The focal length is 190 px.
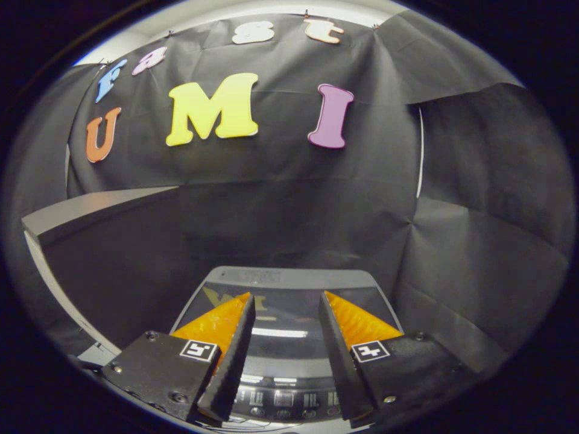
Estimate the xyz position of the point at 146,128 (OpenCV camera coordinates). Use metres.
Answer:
(-0.598, -0.430, 0.555)

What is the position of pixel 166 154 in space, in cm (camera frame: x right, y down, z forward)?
(-48.0, -28.3, 60.5)

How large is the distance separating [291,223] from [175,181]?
0.509 metres

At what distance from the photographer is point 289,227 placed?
2.591 ft

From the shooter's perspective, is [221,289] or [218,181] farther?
[218,181]

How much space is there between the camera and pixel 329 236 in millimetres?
820

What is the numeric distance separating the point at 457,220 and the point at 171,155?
103.5 cm

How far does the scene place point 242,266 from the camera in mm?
837

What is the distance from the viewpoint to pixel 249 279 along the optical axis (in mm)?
374

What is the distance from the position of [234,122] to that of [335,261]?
0.783 metres

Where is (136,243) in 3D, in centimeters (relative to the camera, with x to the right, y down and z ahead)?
(-24.0, 4.7, 23.1)

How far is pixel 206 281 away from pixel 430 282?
70.2 cm

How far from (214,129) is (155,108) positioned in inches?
13.57

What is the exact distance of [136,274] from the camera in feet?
0.716

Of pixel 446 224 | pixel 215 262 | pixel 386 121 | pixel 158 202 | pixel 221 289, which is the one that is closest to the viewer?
pixel 158 202

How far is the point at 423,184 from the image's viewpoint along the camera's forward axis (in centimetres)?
58.6

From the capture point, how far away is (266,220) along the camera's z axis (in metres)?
0.766

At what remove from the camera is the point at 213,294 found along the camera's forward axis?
0.327 meters

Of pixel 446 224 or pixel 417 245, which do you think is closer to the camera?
pixel 446 224

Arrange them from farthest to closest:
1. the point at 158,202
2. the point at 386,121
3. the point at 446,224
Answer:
the point at 386,121 → the point at 446,224 → the point at 158,202

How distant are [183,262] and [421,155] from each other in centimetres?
84.5

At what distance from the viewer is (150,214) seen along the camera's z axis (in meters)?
0.270
